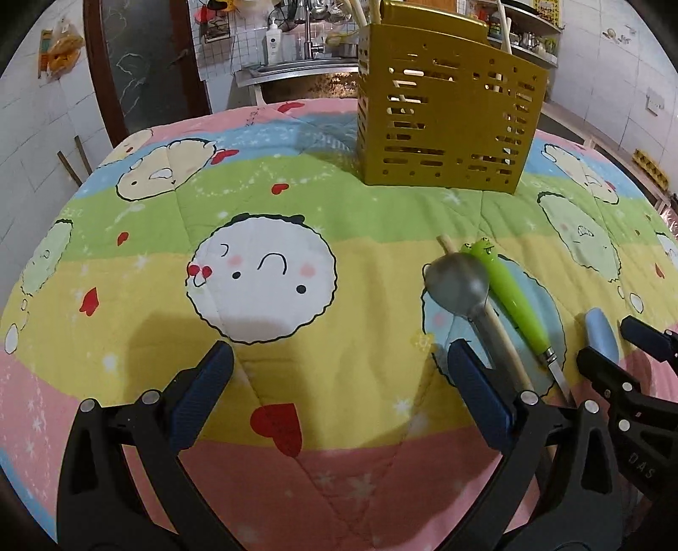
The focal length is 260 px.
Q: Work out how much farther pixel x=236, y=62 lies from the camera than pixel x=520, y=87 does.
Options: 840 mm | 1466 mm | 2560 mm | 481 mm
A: 840 mm
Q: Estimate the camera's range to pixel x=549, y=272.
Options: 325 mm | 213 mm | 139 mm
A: 139 mm
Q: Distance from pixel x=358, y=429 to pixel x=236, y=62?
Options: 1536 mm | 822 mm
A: 1536 mm
